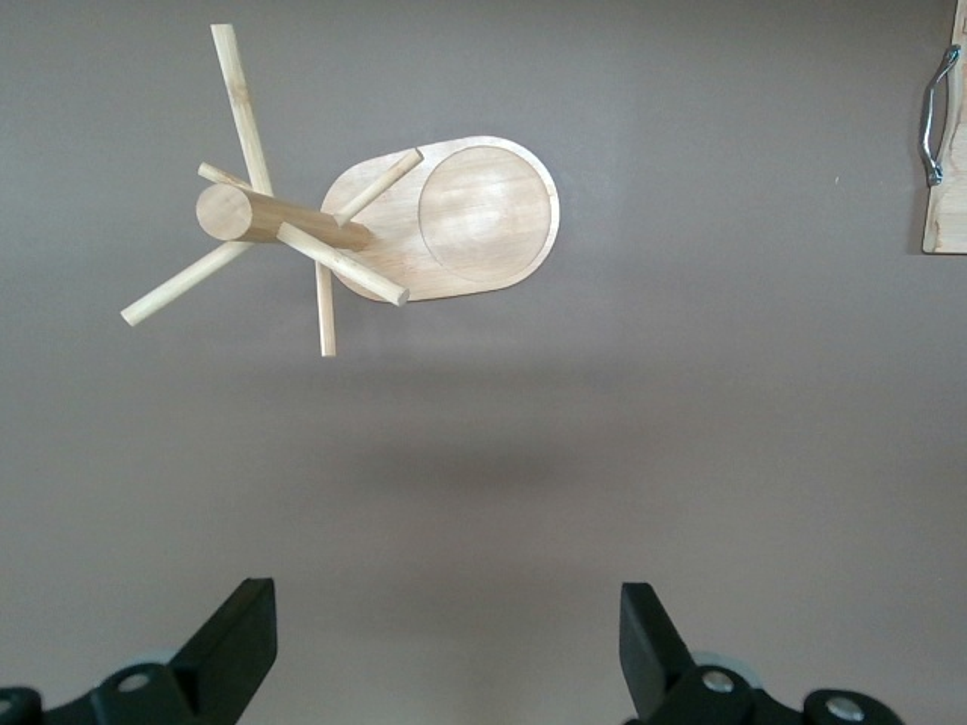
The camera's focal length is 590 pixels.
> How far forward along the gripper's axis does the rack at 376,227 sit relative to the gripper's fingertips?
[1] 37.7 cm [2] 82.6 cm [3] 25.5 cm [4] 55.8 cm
1
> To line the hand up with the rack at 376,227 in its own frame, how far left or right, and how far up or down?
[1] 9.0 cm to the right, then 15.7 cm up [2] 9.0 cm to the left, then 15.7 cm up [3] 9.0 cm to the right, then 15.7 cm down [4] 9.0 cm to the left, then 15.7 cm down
2
